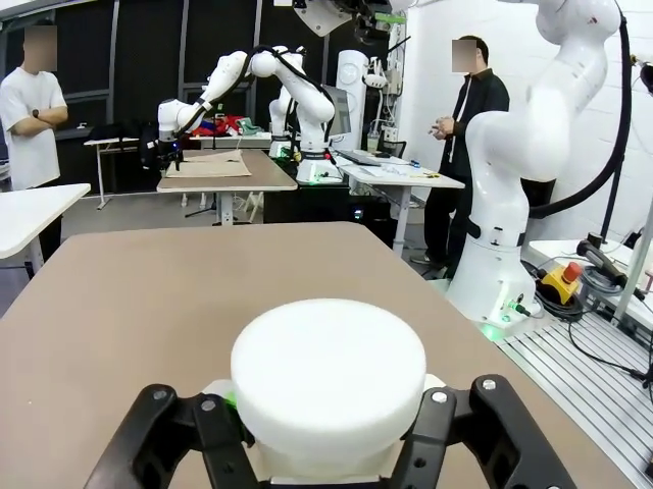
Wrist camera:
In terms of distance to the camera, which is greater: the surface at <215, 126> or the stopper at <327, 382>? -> surface at <215, 126>
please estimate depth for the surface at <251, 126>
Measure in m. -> 3.7
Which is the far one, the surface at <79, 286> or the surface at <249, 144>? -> surface at <249, 144>
